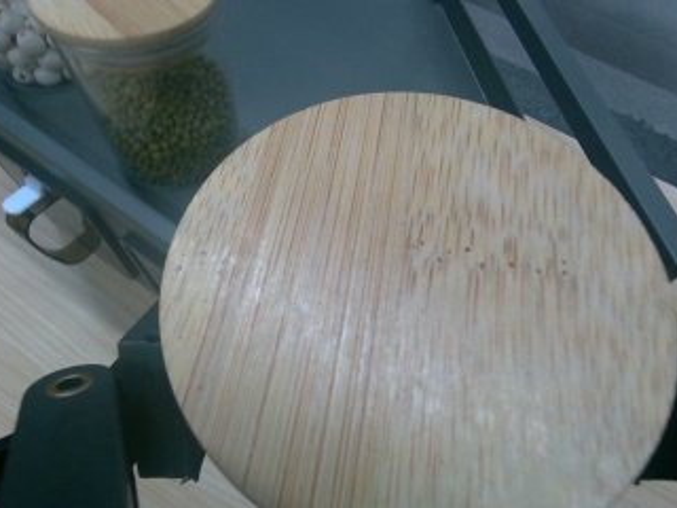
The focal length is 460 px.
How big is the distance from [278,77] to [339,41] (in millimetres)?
48

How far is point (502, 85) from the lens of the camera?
248mm

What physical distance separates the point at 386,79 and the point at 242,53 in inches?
3.22

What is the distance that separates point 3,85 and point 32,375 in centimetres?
16.0

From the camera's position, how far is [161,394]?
0.263 feet

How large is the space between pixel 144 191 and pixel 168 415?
0.150 meters

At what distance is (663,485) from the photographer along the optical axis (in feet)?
0.850

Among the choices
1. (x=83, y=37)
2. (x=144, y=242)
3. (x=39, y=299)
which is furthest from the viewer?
(x=39, y=299)

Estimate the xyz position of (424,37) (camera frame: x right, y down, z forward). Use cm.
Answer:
(5.3, -13.3, 28.1)

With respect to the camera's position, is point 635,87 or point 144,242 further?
point 635,87

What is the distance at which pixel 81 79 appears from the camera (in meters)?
0.169

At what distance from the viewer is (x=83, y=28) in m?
0.154

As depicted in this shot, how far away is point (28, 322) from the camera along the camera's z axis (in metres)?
0.287

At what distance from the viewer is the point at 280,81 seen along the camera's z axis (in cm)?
25.0

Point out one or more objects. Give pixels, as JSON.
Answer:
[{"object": "lid", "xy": [422, 307]}]

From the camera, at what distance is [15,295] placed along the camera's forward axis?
296mm

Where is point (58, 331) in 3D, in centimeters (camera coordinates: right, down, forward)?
(-17.1, 4.7, 28.5)

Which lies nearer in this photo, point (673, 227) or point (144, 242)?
point (673, 227)
